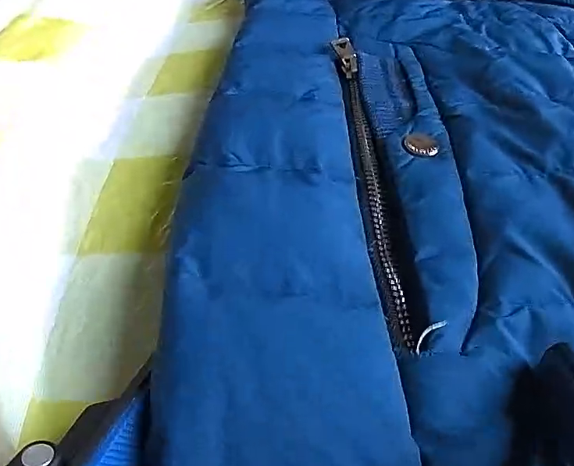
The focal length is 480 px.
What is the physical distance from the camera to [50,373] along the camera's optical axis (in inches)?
5.20

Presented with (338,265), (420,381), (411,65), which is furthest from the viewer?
(411,65)

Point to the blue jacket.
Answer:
(515, 182)

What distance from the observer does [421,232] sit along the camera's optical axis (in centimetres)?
13.7

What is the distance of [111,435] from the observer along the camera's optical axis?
8.5 cm

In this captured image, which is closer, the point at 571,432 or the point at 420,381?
the point at 571,432

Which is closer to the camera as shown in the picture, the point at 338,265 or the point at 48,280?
the point at 338,265

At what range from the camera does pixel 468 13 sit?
10.15 inches

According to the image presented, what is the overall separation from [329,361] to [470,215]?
0.224ft

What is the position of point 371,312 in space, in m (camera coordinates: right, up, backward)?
(0.021, -0.020, -0.116)

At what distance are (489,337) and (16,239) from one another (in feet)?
0.503

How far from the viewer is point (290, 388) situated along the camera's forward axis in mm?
101

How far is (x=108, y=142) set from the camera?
202 millimetres

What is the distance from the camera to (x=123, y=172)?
0.195m

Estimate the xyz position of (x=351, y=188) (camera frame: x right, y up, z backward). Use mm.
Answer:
(20, 14, -149)

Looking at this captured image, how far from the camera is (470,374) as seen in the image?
10.5 centimetres

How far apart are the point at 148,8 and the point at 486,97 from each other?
223mm

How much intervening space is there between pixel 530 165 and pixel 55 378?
17.3cm
